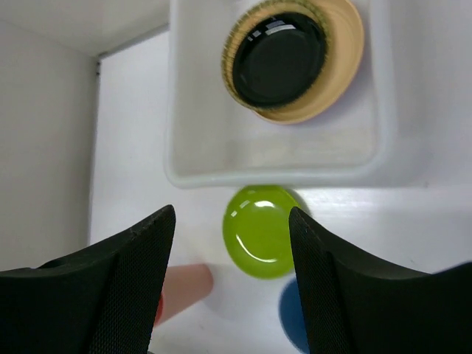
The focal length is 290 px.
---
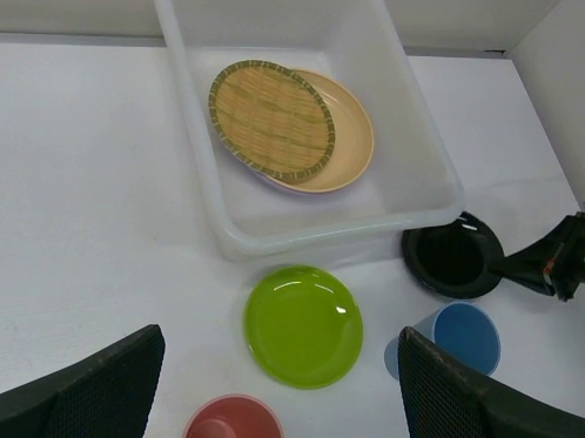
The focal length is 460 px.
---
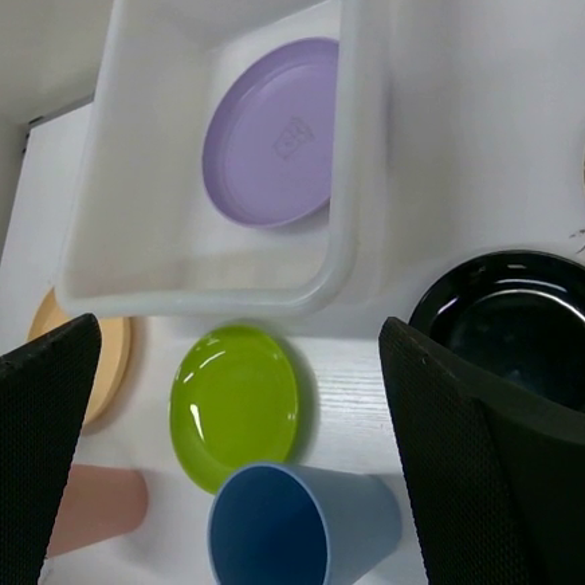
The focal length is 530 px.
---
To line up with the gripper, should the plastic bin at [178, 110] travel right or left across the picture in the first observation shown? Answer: right
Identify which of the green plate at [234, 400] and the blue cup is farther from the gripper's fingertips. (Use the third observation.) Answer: the green plate
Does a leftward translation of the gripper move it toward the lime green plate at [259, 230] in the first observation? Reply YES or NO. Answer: NO
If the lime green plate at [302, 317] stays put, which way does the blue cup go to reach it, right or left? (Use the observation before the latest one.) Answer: left
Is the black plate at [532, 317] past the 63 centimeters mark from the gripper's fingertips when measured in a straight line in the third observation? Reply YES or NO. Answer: NO
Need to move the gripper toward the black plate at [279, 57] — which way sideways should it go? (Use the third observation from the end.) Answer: right
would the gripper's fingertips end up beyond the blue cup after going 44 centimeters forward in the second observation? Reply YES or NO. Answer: YES
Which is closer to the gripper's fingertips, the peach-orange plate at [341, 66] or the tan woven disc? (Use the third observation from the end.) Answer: the peach-orange plate
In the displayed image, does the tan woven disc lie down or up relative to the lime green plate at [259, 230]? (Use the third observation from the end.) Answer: up
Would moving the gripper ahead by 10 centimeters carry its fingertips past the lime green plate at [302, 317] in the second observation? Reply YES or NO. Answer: NO
